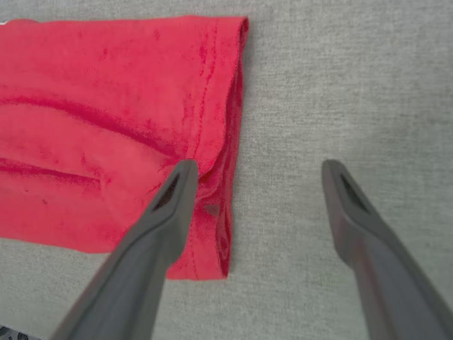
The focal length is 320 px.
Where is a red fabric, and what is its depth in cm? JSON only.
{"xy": [37, 119], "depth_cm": 18.1}
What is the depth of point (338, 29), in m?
0.145
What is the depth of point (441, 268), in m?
0.136
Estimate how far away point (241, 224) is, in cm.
16.0
